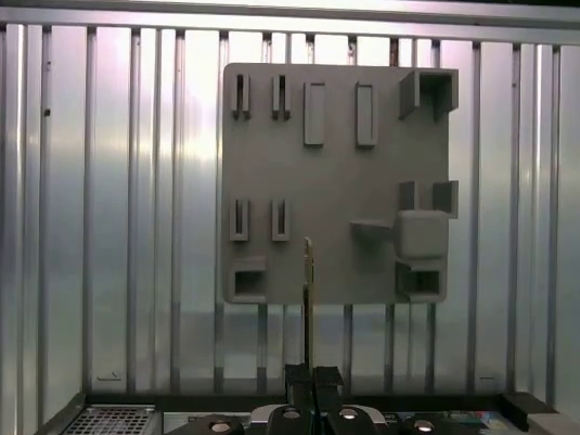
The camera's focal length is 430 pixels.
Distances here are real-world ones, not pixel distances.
The direct distance between pixel <298, 208> and pixel <144, 148> works out to 5.9 inches.
The range from the camera to pixel <335, 265> is 15.4 inches.
From the lens, the fixture located at <329, 193> is about 15.4 inches away.
Pixel <487, 340> has a depth from the camera of 16.0 inches.
The camera is separated from pixel <1, 378> by 14.8 inches.
